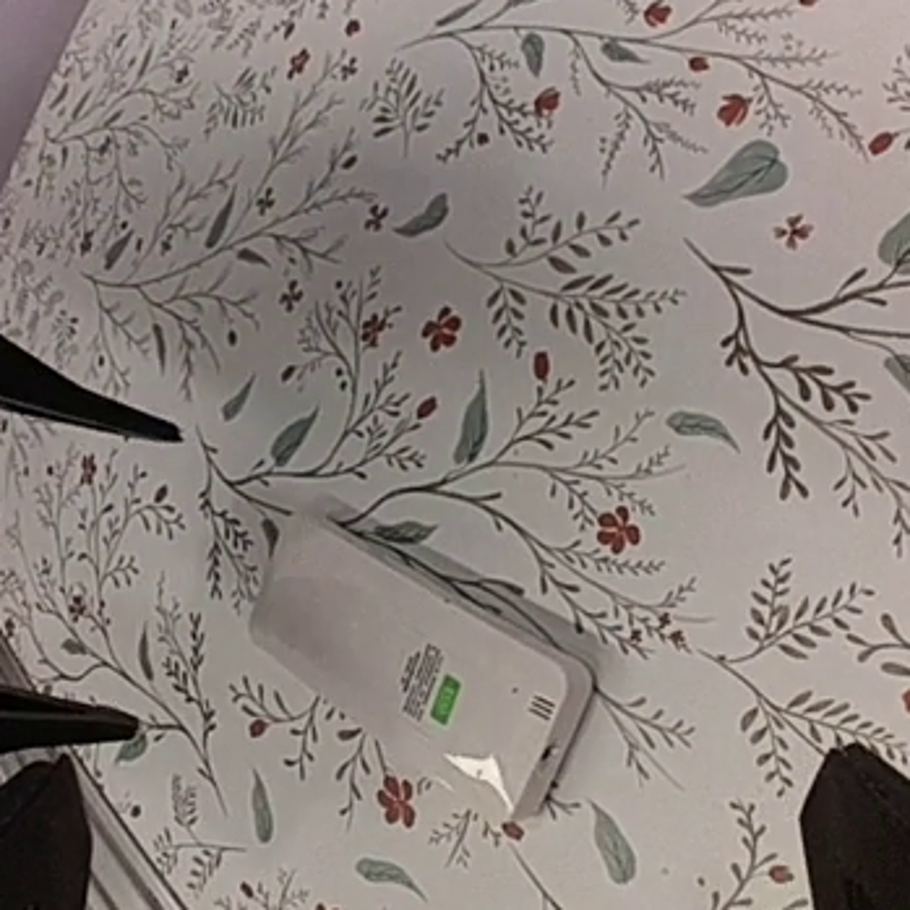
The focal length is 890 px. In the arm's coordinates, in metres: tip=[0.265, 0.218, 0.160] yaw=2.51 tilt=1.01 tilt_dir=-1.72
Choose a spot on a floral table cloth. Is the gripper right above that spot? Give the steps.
Floral table cloth: at (681, 173)
Going straight down, the gripper lands at: (795, 743)
Offset right in the image ≈ -0.008 m
Offset up in the image ≈ 0.175 m
Image right, in the arm's axes = (cos(yaw), sin(yaw)) = (cos(2.51), sin(2.51)) = (-0.807, 0.590)
Image up, in the arm's axes = (-sin(yaw), cos(yaw)) = (-0.590, -0.807)
Move = offset right × image right + offset up × image up = -0.008 × (-0.807, 0.590) + 0.175 × (-0.590, -0.807) = (-0.097, -0.146) m
Target = tip + move = (0.265, 0.218) + (-0.097, -0.146) = (0.168, 0.072) m
Distance to move = √((-0.097)² + (-0.146)²) = 0.175 m
Lined up (within 0.02 m)? 0.175 ≥ 0.02, so no
